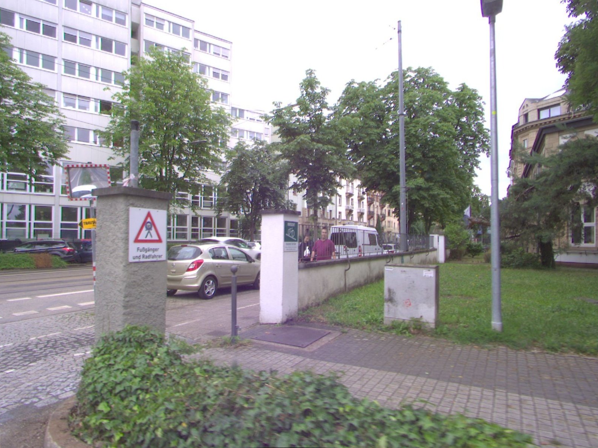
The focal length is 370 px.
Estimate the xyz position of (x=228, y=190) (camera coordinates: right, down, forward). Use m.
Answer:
(-7.57, -3.39, 38.99)

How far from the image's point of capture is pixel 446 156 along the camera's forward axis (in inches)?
1070

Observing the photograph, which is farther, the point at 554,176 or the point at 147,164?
the point at 147,164

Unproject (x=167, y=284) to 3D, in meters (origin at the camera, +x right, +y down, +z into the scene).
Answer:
(-1.42, 0.63, 3.93)

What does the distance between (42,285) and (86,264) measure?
10167mm

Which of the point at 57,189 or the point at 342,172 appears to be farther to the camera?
the point at 57,189

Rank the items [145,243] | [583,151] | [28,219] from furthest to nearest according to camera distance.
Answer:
[28,219], [583,151], [145,243]

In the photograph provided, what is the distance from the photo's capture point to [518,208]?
16.6m

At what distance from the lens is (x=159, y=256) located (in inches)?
151

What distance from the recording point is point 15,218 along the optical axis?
1301 inches

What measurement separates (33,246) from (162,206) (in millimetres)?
21703

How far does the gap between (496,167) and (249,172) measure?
38.5 metres

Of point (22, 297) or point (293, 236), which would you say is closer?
point (293, 236)

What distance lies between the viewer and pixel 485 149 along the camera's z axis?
3118 cm

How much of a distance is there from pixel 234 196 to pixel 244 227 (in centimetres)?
1085

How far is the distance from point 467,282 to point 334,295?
5.35 m

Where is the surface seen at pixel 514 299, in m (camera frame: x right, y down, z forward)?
(4.76, 1.62, 8.22)

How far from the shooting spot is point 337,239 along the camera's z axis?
8828 mm

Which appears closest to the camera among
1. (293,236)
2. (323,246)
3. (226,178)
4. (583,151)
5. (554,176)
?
(293,236)

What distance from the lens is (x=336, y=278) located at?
8330 millimetres

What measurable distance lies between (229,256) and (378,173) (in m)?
25.2

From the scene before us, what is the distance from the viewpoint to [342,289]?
341 inches

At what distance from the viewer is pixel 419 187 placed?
93.4 feet
